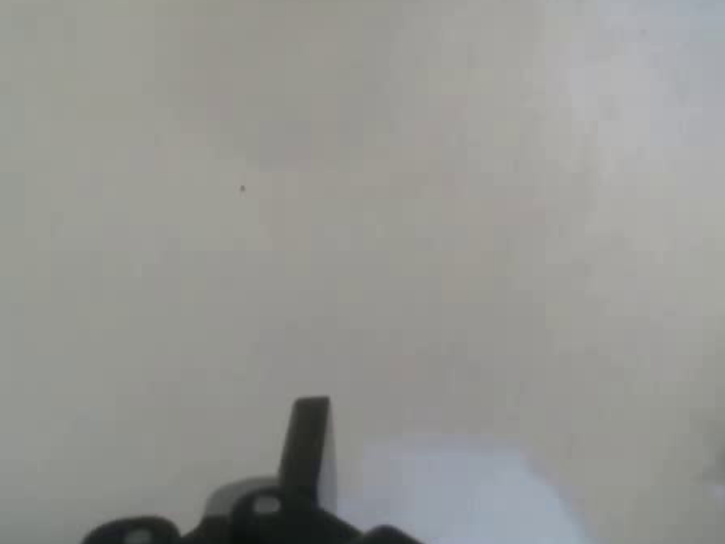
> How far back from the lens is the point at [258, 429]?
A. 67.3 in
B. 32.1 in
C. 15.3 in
C. 15.3 in
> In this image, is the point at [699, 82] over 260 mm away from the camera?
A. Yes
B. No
A. Yes
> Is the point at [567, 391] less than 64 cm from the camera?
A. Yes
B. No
A. Yes
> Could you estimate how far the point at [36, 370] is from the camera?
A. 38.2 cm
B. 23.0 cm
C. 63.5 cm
A. 38.2 cm
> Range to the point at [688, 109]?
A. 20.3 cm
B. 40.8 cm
B. 40.8 cm
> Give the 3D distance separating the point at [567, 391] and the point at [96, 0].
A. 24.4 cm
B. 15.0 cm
A. 24.4 cm
